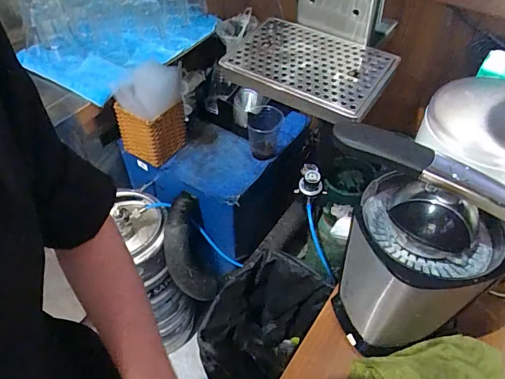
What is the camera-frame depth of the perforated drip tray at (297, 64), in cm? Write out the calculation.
Edge pixels: (227, 51), (378, 99)
Actual size across the view ≈ 24.4 cm
Size in pixels = √((378 − 227)² + (99 − 51)²) = 158 px
Focal length ≈ 400 px
Depth = focal length × actual size / size in pixels = 400 × 24.4 / 158 = 61.8 cm
